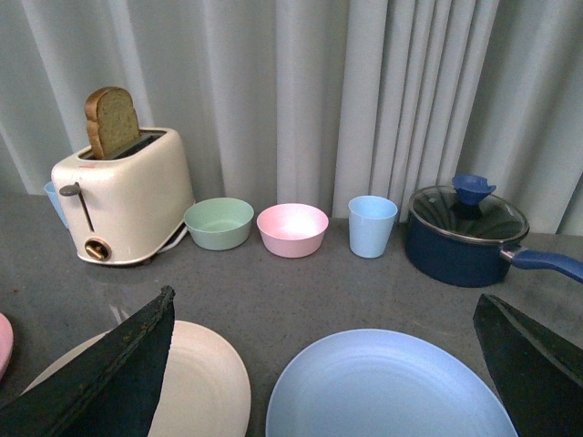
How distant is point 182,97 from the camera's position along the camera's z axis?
640 mm

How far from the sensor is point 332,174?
0.672m

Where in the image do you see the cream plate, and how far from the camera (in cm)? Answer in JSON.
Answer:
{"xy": [204, 387], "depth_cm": 36.9}

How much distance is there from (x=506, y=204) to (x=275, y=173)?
387 millimetres

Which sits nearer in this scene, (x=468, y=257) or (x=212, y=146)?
(x=468, y=257)

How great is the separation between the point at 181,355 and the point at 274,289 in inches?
6.34

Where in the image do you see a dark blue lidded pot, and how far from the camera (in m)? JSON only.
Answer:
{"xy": [466, 232], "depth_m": 0.486}

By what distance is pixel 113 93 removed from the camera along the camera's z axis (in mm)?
537

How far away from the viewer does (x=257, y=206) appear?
72.3cm

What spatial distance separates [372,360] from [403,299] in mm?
126

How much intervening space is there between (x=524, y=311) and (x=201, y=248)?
18.87 inches

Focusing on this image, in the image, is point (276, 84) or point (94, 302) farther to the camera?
point (276, 84)

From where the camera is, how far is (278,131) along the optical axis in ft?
2.041

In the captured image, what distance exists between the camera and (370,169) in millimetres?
631

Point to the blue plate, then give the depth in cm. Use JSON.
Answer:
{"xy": [391, 387], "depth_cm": 38.0}

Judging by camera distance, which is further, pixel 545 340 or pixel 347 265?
pixel 347 265

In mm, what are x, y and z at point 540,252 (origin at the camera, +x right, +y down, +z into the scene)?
(315, 38, 455)

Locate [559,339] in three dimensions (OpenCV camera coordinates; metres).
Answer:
(0.059, 0.026, 0.080)

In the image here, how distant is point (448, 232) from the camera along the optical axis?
0.487 meters

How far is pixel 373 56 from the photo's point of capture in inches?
20.41
